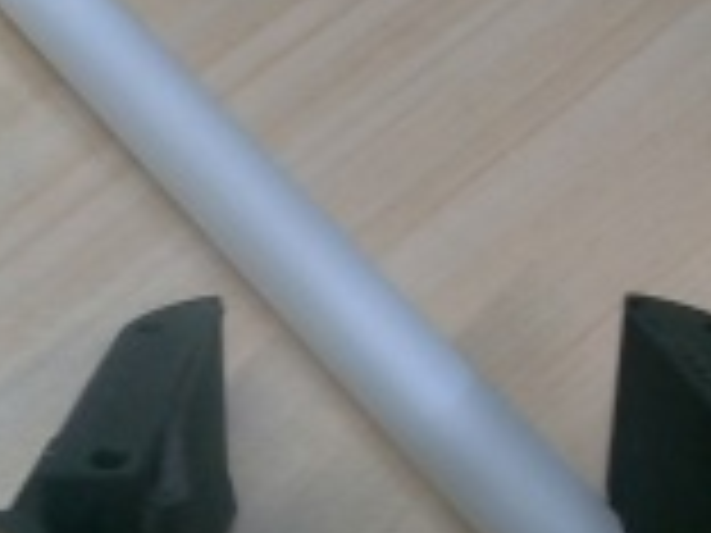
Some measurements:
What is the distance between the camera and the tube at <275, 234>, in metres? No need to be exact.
The tube at <275, 234> sits about 0.12 metres away.

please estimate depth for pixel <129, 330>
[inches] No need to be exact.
About 3 inches from the camera.

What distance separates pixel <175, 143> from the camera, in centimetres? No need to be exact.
13 centimetres, roughly.

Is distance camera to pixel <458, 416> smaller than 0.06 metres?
no

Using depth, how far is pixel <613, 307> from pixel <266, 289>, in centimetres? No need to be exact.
~4 centimetres

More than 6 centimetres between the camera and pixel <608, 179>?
yes

